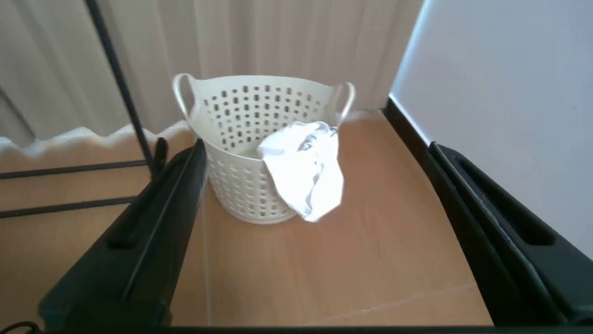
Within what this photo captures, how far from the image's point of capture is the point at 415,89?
3.867ft

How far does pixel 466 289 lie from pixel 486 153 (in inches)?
15.73

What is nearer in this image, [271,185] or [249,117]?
[271,185]

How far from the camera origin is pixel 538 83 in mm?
719

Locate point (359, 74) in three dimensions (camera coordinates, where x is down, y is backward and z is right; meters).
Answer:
(-0.360, -1.170, 0.252)

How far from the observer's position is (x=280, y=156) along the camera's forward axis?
0.639 meters

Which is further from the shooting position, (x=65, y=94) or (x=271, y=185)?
(x=65, y=94)

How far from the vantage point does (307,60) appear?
107.6 cm

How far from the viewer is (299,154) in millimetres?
647

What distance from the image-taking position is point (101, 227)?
0.851 meters

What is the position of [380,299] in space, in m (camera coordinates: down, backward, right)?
(0.337, -0.761, 0.219)

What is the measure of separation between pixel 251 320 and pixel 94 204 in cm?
58.7

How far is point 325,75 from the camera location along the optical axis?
3.741 ft

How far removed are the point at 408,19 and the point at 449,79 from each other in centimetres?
25.9

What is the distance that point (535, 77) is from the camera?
2.386ft

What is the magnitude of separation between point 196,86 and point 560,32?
2.881 feet

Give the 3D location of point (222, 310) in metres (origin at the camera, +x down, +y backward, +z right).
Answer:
(0.344, -0.717, -0.172)

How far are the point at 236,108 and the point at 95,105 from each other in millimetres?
496

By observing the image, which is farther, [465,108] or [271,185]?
[465,108]

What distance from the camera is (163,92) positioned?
1.060 metres

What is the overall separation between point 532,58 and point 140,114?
1185mm
